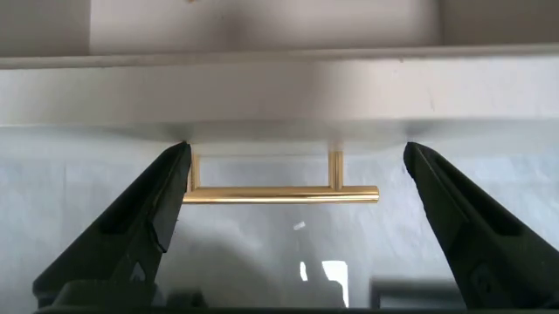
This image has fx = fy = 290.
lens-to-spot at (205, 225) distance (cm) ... 25.5
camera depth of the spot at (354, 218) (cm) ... 25.6
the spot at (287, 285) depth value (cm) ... 25.4
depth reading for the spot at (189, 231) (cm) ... 25.5
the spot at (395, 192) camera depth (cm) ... 27.2
